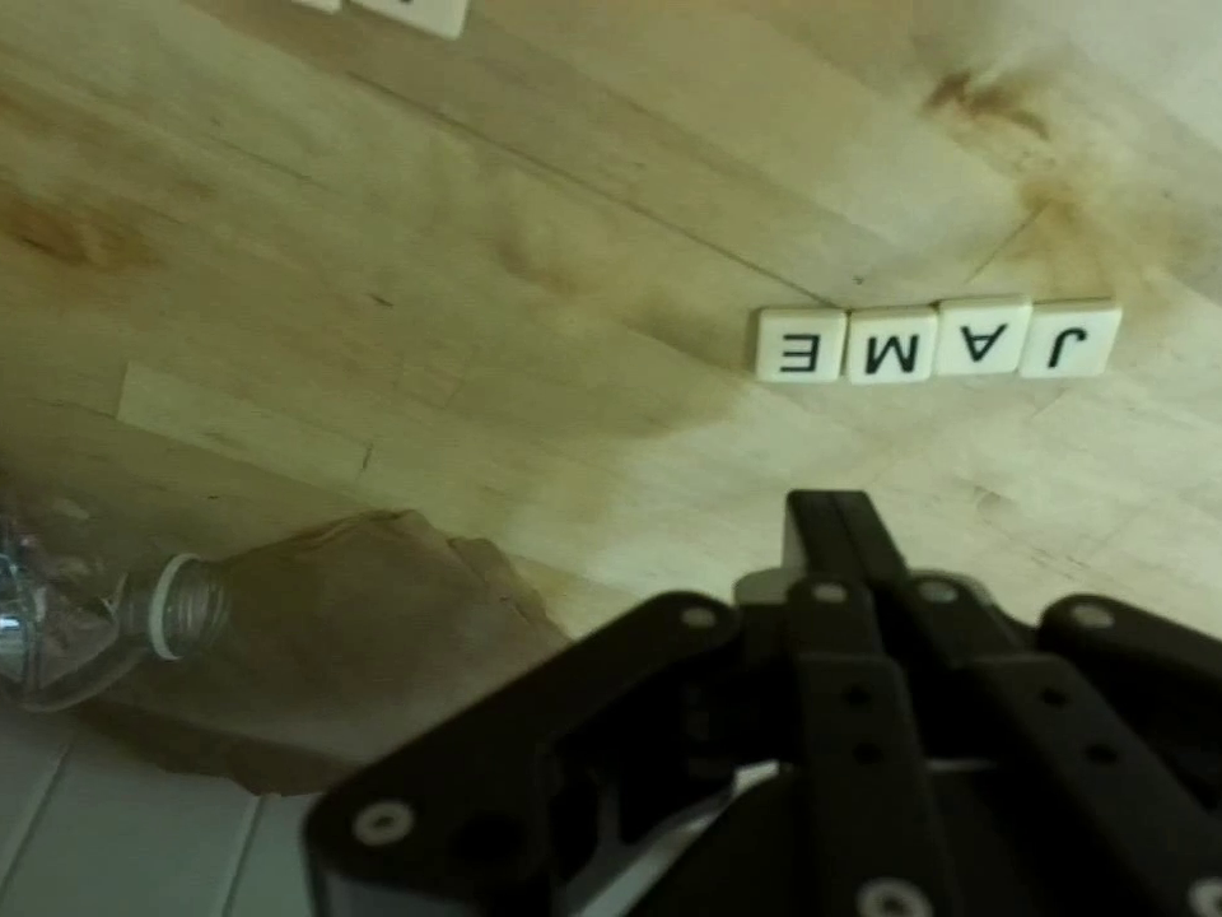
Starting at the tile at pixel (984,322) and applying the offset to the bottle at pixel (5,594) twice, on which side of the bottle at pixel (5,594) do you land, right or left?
left
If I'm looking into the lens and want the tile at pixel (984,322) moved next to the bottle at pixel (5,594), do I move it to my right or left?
right
